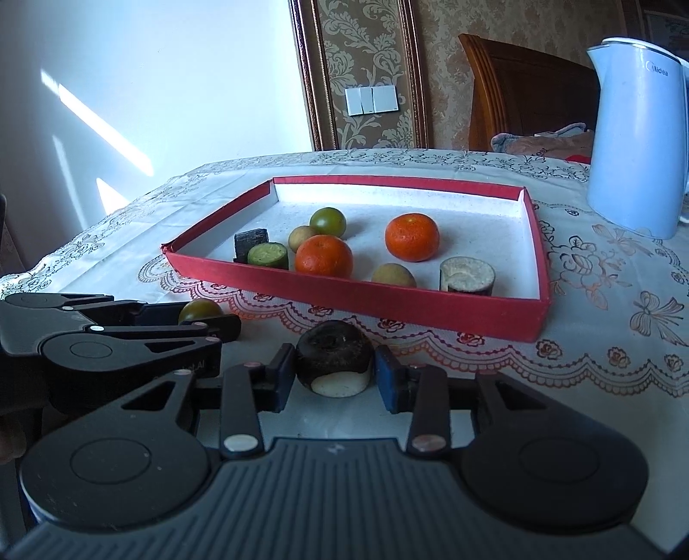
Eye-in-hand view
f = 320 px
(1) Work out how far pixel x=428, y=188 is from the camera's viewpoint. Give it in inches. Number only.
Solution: 13.0
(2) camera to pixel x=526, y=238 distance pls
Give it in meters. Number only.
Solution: 0.250
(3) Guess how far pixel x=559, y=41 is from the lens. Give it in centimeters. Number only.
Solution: 101.7
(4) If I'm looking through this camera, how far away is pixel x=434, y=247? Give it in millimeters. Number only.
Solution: 243
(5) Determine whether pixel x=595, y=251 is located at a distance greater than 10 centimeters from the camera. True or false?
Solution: true
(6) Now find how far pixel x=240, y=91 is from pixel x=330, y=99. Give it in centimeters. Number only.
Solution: 27.9
